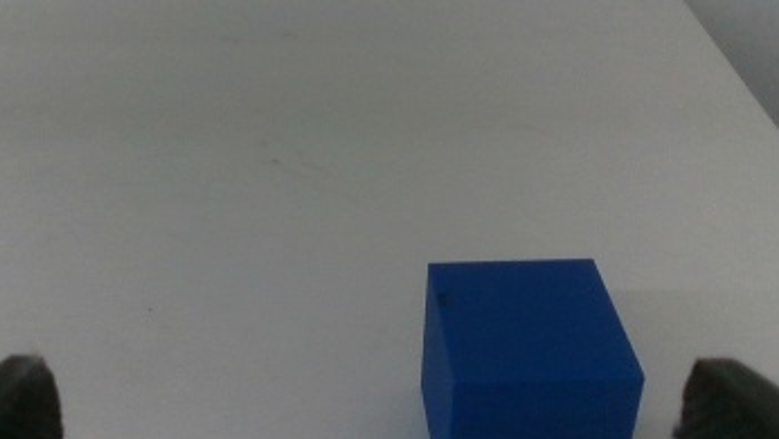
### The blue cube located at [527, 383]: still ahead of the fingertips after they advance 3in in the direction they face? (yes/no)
yes

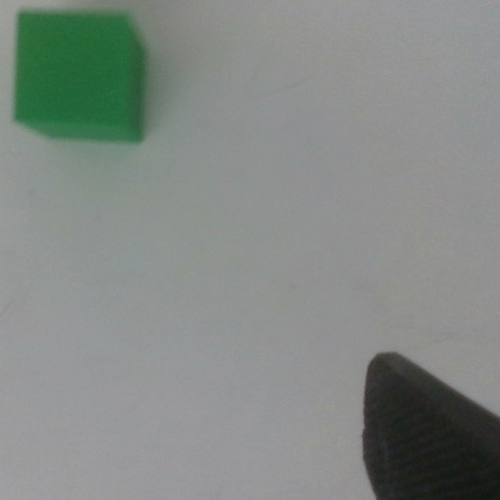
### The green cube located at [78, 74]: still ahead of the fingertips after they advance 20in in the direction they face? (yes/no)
no

